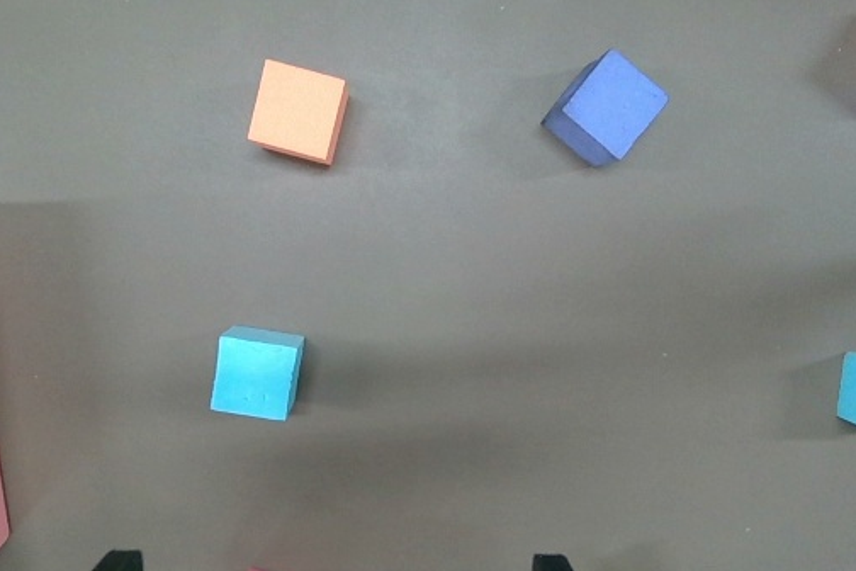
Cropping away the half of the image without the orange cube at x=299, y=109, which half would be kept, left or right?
left

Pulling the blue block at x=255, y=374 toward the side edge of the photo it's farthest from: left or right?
right

